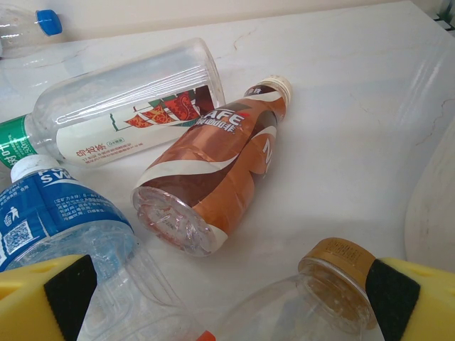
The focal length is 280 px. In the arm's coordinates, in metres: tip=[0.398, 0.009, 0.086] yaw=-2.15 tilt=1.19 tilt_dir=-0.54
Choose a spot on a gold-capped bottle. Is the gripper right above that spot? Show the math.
Gold-capped bottle: pixel (334, 261)
Spot straight below the gripper: (241, 322)
Error right in the picture ~ 0.045 m
Error up in the picture ~ 0.016 m
Picture right, in the arm's axes = (cos(yaw), sin(yaw)) = (cos(-2.15), sin(-2.15)) = (-0.547, -0.837)
Picture up, in the arm's axes = (-sin(yaw), cos(yaw)) = (0.837, -0.547)
Move = error right * picture right + error up * picture up = 0.045 * (-0.547, -0.837) + 0.016 * (0.837, -0.547) = (-0.011, -0.046) m
New position = tip + move = (0.398, 0.009) + (-0.011, -0.046) = (0.387, -0.037) m
Distance to move = sqrt((-0.011)**2 + (-0.046)**2) = 0.047 m
Lined up (within 0.02 m)? 0.047 >= 0.02, so no
